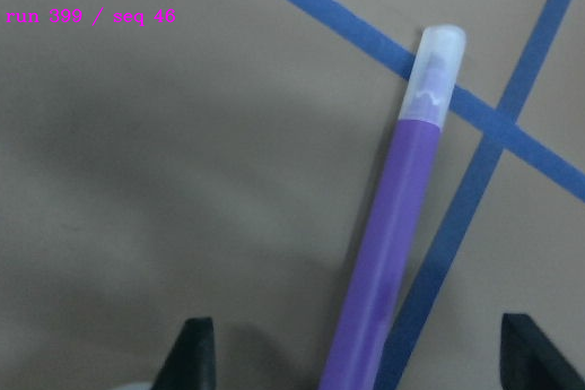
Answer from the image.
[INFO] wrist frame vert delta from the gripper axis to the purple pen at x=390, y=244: 1 inch up
